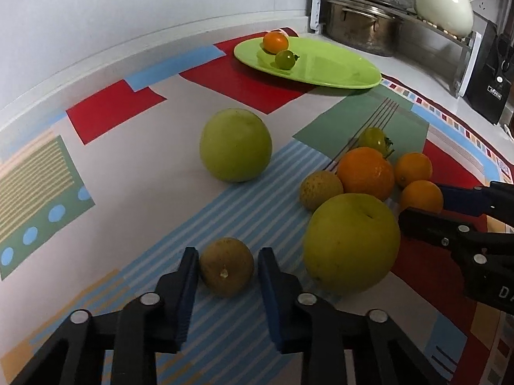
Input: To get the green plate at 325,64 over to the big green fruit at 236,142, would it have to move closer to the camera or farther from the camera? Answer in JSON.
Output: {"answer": "closer"}
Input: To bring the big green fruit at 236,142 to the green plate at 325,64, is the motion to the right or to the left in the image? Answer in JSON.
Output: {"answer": "right"}
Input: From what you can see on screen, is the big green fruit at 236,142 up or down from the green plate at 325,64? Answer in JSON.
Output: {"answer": "down"}
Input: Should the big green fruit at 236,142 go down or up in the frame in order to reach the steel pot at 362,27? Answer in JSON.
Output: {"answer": "up"}
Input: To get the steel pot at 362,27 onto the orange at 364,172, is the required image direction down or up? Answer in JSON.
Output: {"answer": "down"}
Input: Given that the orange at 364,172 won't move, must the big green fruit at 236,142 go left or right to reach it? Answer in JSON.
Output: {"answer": "right"}
